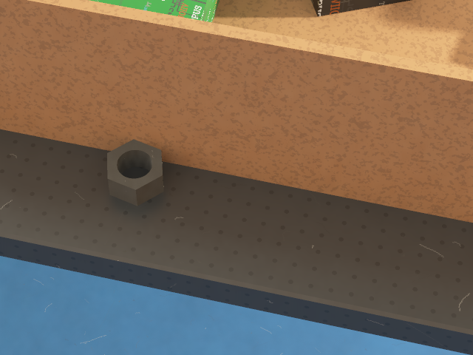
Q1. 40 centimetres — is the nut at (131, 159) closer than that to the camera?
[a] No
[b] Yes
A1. a

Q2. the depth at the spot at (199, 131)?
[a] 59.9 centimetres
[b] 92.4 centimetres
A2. a

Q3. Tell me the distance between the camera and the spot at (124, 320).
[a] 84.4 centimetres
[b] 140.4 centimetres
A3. b

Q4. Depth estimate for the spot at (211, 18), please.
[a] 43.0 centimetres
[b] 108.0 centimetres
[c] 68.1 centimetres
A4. c

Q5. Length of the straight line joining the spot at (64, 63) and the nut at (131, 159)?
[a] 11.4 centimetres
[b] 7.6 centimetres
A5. b

